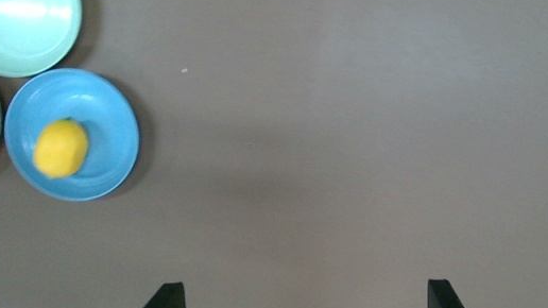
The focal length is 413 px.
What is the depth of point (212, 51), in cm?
60.6
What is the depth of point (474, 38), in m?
0.598
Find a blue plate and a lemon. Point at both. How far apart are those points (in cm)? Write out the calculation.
Blue plate: at (108, 110), depth ≈ 60.9 cm
Lemon: at (61, 149), depth ≈ 56.9 cm
Gap across the image ≈ 7.3 cm
Depth gap = 60.9 - 56.9 = 4.0 cm
Straight-line distance = √(gap across the image² + depth gap²) = √(7.3² + 4.0²) = 8.3 cm
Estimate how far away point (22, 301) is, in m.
0.669
